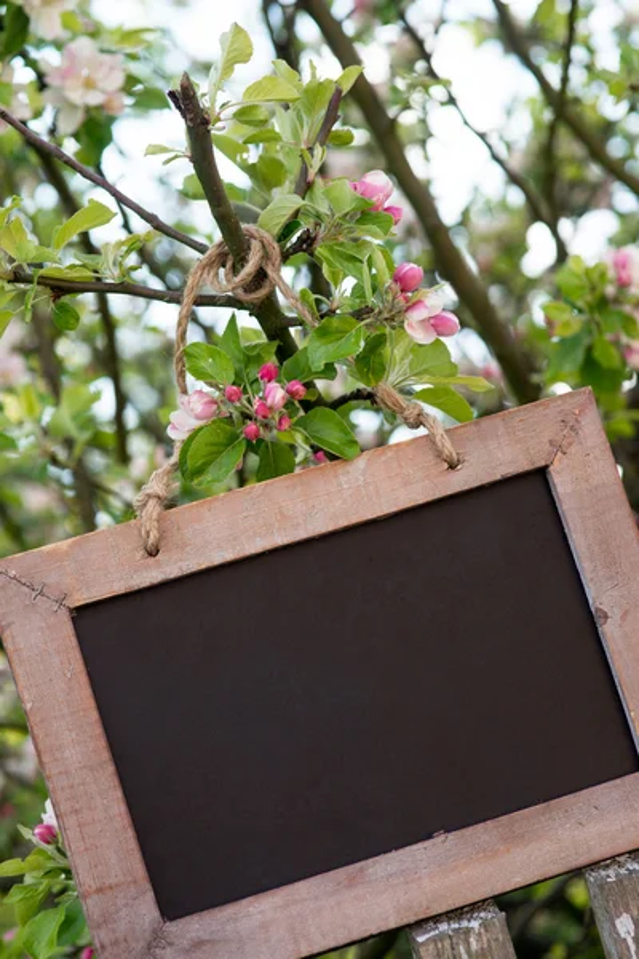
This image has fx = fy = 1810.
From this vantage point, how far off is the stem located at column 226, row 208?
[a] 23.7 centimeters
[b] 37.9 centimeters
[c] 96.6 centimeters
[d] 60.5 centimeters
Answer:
c
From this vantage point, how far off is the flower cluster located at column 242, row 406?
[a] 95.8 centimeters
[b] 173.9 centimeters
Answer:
a
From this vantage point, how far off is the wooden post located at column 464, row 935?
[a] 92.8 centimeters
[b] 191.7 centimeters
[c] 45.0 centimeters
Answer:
a
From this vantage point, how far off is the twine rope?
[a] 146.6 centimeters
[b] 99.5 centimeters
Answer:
b
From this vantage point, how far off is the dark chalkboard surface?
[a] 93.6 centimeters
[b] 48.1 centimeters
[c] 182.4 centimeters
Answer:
a
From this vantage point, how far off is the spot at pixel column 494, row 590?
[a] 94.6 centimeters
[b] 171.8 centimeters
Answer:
a
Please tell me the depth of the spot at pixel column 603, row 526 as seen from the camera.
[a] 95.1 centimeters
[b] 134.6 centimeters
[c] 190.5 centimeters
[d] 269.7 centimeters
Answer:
a
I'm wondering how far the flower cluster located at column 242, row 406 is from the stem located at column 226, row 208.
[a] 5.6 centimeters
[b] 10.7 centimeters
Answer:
b
